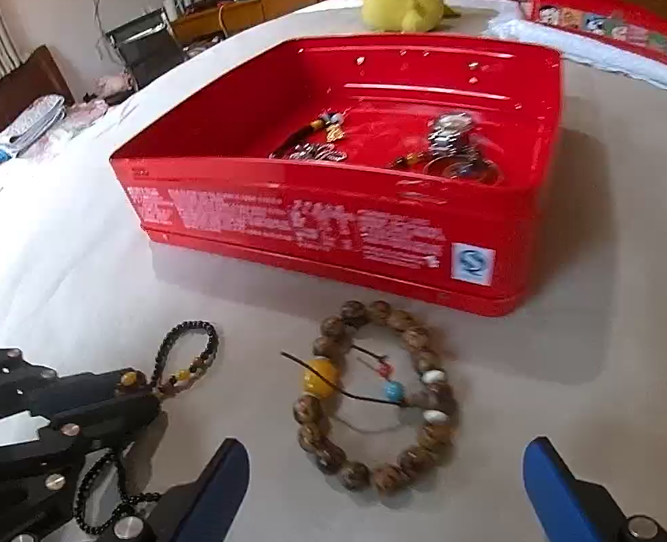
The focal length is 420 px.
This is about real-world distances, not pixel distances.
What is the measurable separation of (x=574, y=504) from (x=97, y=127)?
678 mm

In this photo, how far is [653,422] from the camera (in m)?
0.121

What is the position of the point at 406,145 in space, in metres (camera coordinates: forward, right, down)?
(0.291, 0.051, -0.093)

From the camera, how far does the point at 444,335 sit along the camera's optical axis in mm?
171

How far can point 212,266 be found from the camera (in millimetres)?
235

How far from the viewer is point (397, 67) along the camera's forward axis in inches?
13.06

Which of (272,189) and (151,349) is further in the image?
(151,349)

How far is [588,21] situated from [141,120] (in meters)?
0.609

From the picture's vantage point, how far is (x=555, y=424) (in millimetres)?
132

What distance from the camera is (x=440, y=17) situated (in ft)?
1.744

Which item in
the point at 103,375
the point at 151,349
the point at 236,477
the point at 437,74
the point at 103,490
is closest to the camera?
the point at 236,477

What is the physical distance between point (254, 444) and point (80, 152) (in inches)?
19.93

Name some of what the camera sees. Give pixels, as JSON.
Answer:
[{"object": "wooden bracelet", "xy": [379, 396]}]

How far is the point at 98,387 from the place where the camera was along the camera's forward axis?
0.543ft

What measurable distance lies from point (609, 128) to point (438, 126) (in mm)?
166

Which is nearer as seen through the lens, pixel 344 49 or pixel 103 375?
pixel 103 375

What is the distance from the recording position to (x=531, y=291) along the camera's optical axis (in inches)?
7.03

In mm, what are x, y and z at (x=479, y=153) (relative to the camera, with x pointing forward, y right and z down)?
(264, 97, -83)
